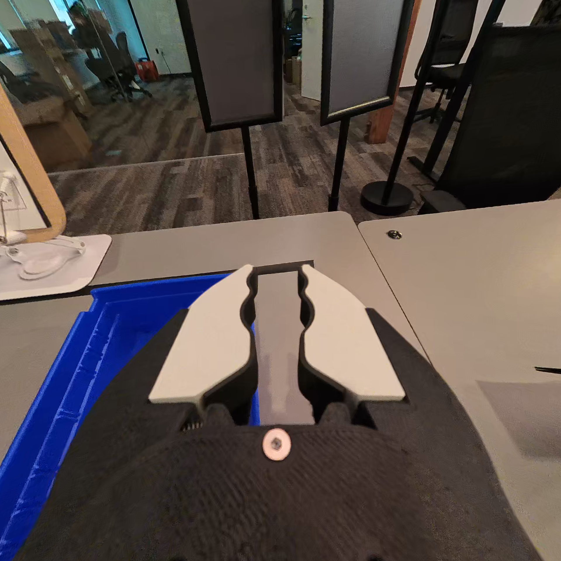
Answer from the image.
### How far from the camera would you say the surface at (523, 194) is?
87.6cm.

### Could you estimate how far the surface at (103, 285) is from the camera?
45.0cm.

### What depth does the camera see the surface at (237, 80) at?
64.3cm.

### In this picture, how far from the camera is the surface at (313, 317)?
9.1cm.

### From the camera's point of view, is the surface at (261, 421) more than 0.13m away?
Yes.

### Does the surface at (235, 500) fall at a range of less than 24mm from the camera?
No.

